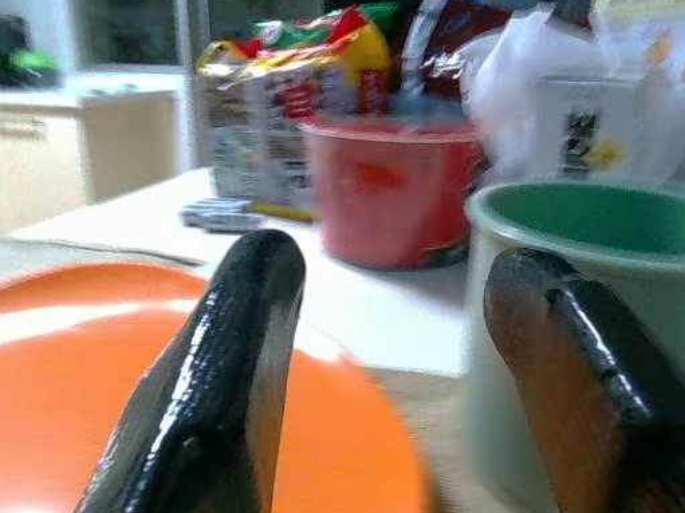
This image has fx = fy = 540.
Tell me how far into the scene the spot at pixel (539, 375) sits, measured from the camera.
8.4 cm
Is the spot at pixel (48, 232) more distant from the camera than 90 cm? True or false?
false
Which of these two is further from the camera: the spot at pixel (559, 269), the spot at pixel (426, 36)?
the spot at pixel (426, 36)
